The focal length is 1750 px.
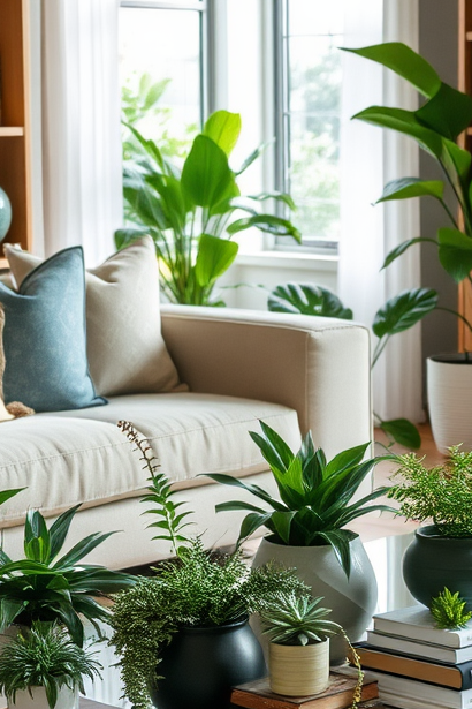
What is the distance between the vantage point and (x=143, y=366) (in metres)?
4.68

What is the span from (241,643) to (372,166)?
451 centimetres

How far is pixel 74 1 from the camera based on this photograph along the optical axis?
6234mm

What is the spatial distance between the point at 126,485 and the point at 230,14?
348cm

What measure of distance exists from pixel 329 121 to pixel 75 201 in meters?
1.39

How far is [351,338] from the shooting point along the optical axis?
463cm

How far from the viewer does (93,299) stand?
15.2 ft

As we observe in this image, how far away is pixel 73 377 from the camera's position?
447 cm

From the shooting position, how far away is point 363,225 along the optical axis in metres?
6.71

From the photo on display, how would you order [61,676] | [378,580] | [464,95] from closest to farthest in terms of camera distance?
[61,676], [378,580], [464,95]

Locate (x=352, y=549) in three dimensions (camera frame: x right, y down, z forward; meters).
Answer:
(0.17, 0.28, 2.52)

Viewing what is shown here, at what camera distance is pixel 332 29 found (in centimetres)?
712

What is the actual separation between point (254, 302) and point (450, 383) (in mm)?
1642

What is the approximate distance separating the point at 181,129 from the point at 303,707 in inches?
200

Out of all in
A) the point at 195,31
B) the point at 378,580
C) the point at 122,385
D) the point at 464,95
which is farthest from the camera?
the point at 195,31

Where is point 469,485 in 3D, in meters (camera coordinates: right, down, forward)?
(0.33, 0.18, 2.45)

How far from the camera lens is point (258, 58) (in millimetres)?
7330

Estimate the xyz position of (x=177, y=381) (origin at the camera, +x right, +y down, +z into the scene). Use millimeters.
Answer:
(-157, 72, 4775)

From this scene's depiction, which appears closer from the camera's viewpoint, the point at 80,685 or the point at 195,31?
the point at 80,685

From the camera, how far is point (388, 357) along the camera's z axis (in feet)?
22.0

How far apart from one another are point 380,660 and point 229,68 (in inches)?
202

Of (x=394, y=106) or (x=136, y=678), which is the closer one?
(x=136, y=678)
